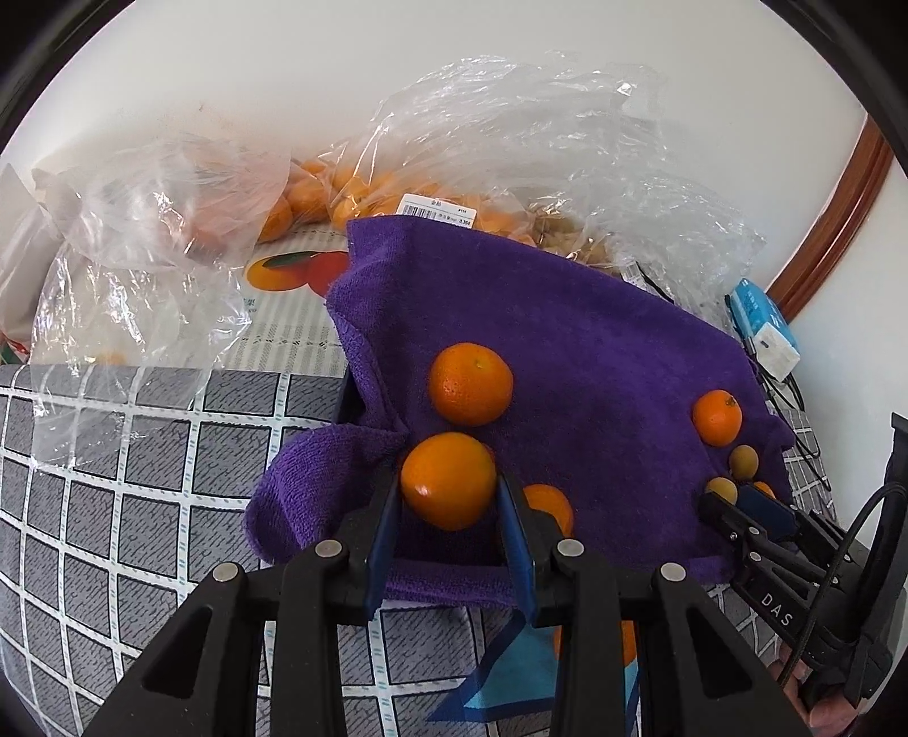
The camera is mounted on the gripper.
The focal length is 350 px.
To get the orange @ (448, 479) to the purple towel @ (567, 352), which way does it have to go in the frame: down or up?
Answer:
up
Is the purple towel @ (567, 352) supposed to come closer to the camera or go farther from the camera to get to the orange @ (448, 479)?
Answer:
closer
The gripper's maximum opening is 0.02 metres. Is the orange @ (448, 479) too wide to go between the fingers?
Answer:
yep
